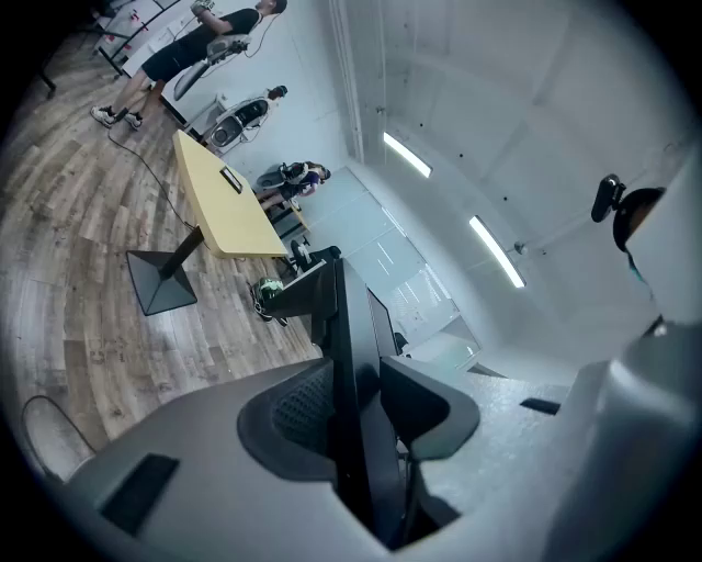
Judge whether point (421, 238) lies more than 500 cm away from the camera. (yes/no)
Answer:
No.
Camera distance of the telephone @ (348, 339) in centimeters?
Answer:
10
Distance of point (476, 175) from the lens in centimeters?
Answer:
219
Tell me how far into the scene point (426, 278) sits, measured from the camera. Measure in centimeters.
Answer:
317
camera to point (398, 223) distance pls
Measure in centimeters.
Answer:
341
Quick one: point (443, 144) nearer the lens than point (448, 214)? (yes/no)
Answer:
Yes.
